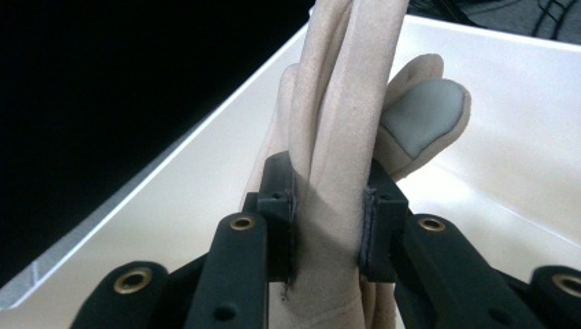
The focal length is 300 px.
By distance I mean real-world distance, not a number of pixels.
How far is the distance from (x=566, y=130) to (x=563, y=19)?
128.0 centimetres

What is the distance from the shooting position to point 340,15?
0.080m

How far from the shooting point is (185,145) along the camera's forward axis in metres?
0.190

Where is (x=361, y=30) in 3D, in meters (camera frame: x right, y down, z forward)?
(0.018, -0.033, 0.074)

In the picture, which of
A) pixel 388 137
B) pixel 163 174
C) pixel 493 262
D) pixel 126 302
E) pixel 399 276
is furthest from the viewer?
pixel 493 262

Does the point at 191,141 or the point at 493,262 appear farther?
the point at 493,262

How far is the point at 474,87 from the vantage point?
16.8 centimetres

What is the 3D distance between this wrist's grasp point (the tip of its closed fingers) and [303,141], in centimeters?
2.9

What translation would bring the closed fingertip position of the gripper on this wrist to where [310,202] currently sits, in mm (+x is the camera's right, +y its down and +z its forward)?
(-3, 4, -28)

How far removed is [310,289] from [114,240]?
0.157 metres

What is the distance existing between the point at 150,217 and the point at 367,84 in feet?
0.571

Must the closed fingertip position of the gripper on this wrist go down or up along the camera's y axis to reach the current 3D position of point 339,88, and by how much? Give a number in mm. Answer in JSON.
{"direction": "up", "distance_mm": 26}

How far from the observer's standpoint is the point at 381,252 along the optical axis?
3.07 inches

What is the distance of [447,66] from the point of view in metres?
0.171

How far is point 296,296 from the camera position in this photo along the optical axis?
0.281ft

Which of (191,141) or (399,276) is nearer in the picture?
(399,276)

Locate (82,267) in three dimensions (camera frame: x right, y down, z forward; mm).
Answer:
(-128, 64, 183)

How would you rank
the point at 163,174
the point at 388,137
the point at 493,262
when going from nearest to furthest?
1. the point at 388,137
2. the point at 163,174
3. the point at 493,262

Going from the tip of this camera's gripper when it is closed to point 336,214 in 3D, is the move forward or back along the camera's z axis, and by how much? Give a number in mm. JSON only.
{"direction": "back", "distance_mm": 31}

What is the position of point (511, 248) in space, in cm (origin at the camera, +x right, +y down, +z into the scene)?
(15.9, 6.1, 21.2)

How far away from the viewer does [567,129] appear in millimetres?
147

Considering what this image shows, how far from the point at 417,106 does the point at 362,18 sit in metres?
0.032

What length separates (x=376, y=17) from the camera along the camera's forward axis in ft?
0.239

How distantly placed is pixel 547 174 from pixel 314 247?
177 mm

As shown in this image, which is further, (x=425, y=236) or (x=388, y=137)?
(x=388, y=137)

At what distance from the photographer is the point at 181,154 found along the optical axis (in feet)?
0.625

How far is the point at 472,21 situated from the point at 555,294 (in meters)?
1.426
